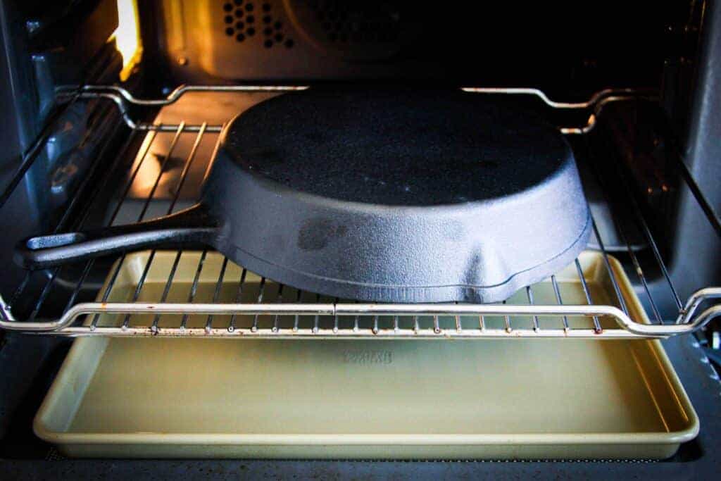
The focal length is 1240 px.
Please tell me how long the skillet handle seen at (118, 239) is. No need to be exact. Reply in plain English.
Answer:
142 mm or so.
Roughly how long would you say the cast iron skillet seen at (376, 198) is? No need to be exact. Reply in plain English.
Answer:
It's 397 mm long.
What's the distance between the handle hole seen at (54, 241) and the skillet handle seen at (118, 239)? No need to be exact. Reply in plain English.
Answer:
Around 43 mm.
